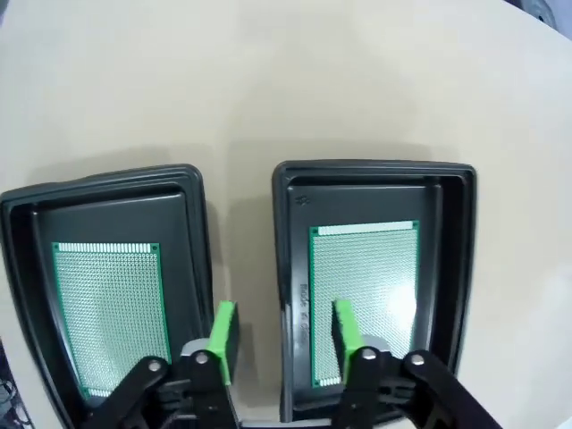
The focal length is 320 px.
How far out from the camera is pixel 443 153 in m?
0.218

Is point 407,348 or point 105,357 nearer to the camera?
point 105,357

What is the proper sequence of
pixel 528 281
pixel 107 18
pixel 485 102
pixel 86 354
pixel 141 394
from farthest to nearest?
1. pixel 528 281
2. pixel 485 102
3. pixel 86 354
4. pixel 107 18
5. pixel 141 394

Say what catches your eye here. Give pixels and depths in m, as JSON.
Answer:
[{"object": "BCB", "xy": [365, 299], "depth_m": 0.214}]

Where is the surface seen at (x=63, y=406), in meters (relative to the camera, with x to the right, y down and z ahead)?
(-0.162, 0.136, 0.163)

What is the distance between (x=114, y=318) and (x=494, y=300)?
1.013ft

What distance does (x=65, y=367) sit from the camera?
179 millimetres

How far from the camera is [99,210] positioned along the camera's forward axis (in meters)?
0.180

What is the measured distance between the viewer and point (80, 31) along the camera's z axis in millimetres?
165

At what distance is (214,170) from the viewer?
19.2 centimetres

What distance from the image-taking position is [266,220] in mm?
201

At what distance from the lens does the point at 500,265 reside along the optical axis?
9.41 inches

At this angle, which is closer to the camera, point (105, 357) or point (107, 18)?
point (107, 18)

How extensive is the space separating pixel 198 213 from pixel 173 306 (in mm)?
73

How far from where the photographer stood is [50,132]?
0.558 feet

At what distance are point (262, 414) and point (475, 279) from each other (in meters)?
0.204

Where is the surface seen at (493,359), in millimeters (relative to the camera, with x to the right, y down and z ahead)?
(207, 141, 252)

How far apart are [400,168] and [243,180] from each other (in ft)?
0.313
